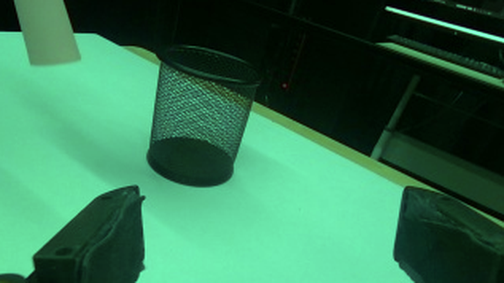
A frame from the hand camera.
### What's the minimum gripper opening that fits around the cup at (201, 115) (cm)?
7.9 centimetres.

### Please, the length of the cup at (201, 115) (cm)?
12.7 centimetres.

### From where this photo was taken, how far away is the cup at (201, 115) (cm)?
27.2 centimetres.

